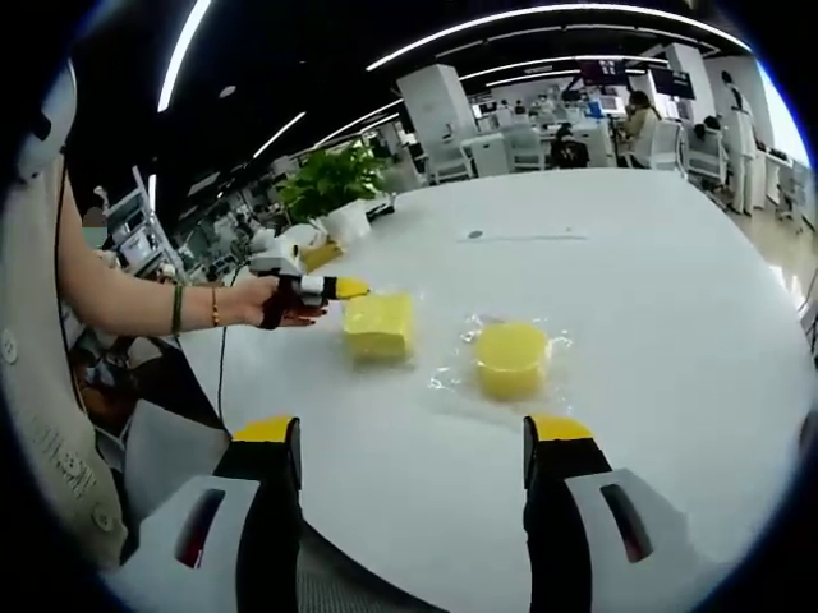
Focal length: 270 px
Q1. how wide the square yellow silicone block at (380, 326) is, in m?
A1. 0.093 meters

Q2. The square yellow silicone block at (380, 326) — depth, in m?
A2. 0.344 meters

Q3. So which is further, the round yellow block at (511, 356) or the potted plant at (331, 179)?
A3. the potted plant

